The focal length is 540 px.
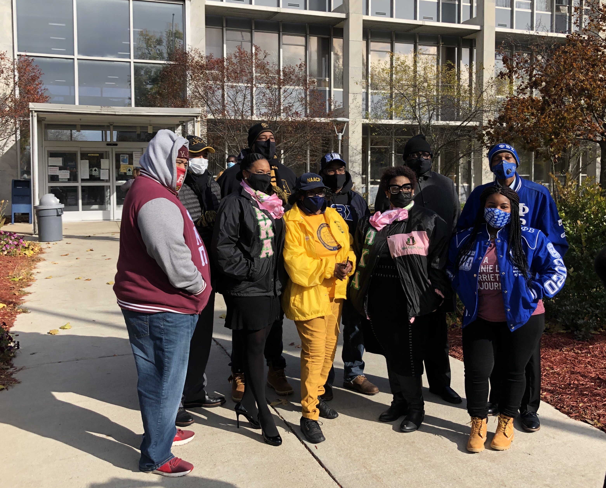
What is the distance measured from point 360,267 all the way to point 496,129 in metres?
12.2

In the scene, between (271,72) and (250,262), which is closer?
(250,262)

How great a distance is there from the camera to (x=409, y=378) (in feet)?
13.2

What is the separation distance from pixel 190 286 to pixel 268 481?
51.0 inches

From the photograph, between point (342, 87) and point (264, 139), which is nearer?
point (264, 139)

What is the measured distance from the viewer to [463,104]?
2077 cm

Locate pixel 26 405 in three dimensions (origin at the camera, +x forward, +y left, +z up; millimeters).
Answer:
(4465, 2270, -1323)

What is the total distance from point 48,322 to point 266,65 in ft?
43.5

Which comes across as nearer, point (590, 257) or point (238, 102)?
point (590, 257)

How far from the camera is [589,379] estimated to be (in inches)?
190

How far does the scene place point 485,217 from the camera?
371cm

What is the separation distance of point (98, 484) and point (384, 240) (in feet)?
8.16

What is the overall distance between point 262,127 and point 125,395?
104 inches

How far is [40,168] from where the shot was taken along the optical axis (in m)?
18.3

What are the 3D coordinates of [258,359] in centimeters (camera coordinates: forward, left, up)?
(389, 32, -83)

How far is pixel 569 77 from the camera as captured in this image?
39.4 feet

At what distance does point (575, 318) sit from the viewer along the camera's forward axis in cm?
586

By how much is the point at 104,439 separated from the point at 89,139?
1678 cm

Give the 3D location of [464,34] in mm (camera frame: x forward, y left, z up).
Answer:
(25469, -7556, 9836)

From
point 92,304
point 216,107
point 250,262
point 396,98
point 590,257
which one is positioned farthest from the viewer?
point 396,98

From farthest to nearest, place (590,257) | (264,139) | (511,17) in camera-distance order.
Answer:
(511,17) → (590,257) → (264,139)

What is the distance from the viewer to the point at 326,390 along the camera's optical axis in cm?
461

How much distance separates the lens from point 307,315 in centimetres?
389
